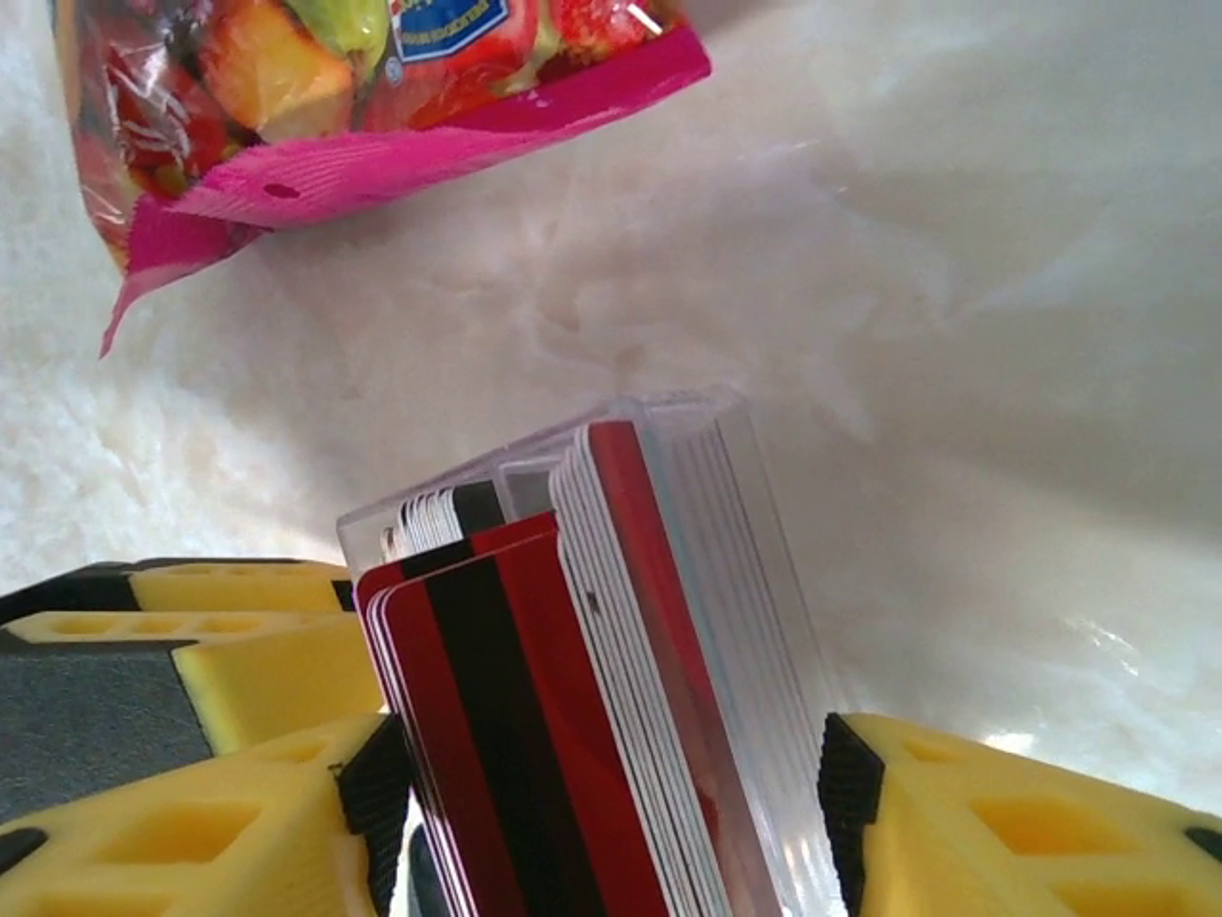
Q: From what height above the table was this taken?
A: approx. 5.3 inches
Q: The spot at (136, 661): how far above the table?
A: approx. 3.7 inches
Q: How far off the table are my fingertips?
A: approx. 2.7 inches
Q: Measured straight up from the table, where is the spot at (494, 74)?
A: approx. 1.2 inches
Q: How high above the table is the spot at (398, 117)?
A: approx. 1.2 inches
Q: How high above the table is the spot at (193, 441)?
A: approx. 0.0 inches
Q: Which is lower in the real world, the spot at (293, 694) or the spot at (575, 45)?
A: the spot at (575, 45)
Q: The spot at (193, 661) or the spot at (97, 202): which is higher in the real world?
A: the spot at (193, 661)
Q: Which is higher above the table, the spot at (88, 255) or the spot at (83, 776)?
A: the spot at (83, 776)
